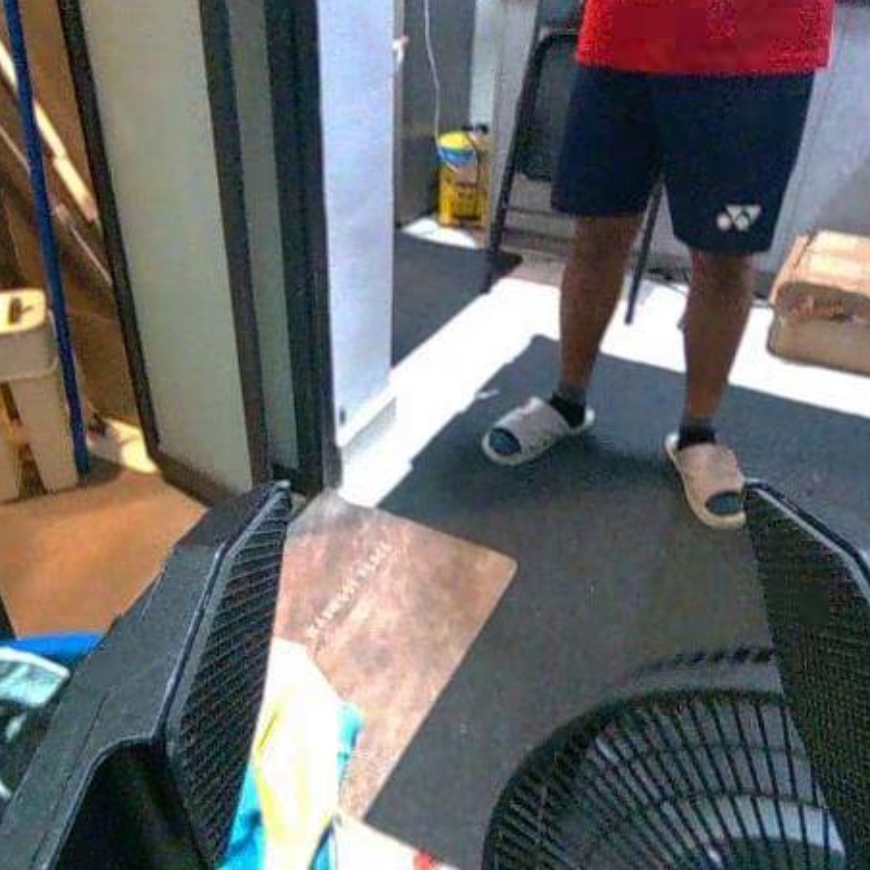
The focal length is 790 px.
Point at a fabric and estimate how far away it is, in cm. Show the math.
Position in the image: (670, 8)
Endpoints: (586, 10), (832, 10)
Apparent size = 832 - 586 = 246 px
Actual size ≈ 33.2 cm
Depth = focal length · actual size / apparent size = 790 · 33.2 / 246 = 106.6 cm
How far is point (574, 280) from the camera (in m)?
1.36
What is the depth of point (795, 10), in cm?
102.4
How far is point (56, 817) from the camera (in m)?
0.06
